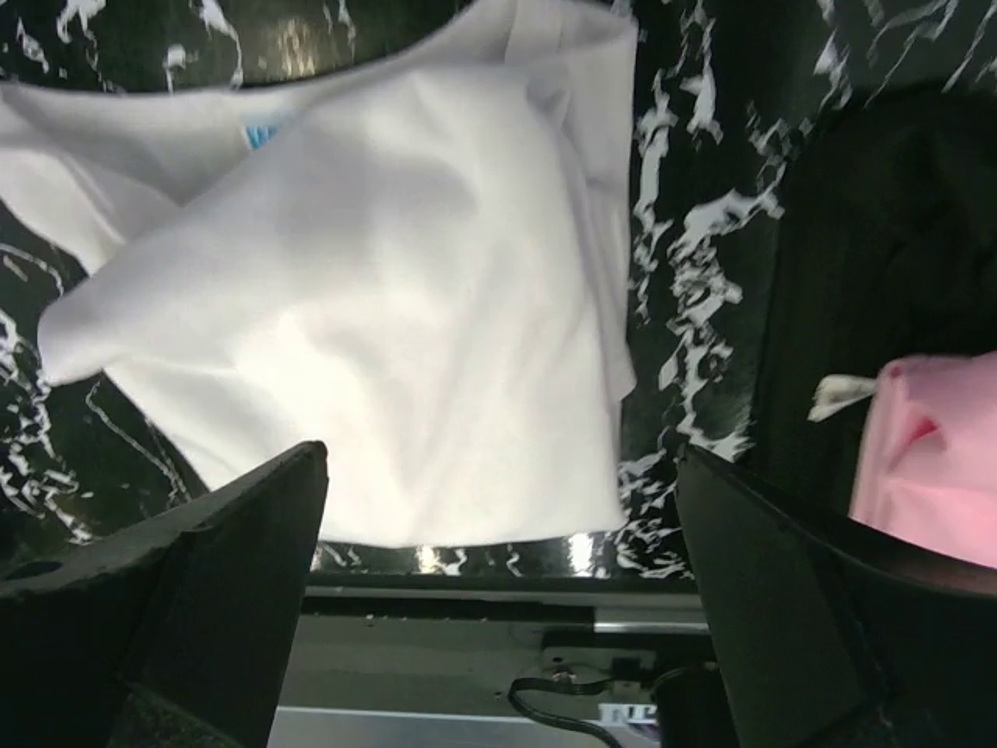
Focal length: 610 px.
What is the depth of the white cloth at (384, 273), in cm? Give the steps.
Actual size ~ 17.7 cm
Opposite edges: (89, 273), (627, 273)
Size in pixels = 627 - 89 = 538 px
Distance from the camera = focal length * actual size / size in pixels = 610 * 17.7 / 538 = 20.1 cm
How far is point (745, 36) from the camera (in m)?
0.180
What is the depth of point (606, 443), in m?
0.234
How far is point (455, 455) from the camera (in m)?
0.240
